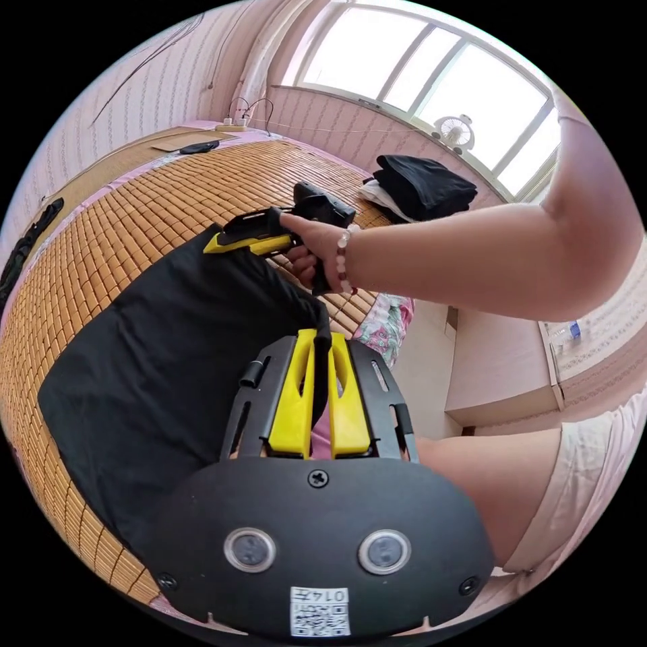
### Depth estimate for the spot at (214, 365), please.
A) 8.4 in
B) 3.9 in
A

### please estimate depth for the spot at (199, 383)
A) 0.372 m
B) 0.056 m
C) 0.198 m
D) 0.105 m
C

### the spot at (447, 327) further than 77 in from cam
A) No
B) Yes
A

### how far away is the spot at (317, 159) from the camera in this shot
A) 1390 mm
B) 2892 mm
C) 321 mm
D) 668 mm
D

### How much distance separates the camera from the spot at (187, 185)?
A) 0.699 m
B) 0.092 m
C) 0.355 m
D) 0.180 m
C

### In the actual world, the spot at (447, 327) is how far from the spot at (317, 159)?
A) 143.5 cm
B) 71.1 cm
A

